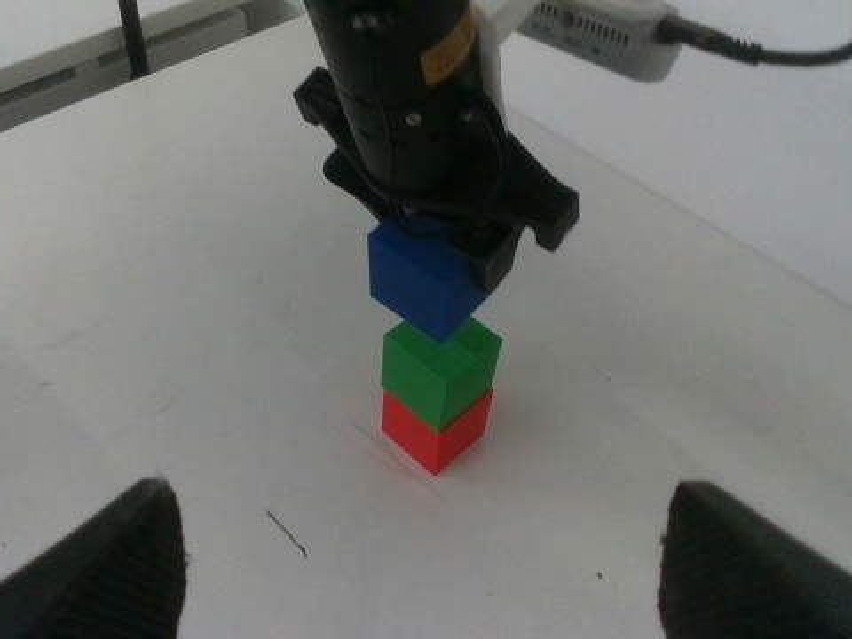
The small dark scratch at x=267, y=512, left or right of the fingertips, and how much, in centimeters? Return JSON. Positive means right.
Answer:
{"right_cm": -8.1}
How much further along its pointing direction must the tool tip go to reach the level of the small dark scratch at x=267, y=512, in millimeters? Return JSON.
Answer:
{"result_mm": 332}
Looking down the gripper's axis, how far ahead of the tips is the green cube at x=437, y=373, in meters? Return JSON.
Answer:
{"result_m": 0.319}
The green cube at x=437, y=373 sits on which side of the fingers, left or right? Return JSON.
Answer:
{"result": "right"}
